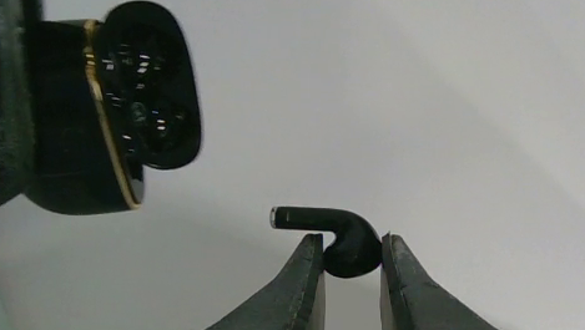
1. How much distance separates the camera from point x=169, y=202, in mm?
621mm
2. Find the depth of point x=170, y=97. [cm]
15.8cm
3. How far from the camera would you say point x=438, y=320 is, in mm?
81mm
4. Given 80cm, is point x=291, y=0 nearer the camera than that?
yes
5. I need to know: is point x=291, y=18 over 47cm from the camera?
yes
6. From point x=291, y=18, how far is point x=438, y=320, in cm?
55.0cm
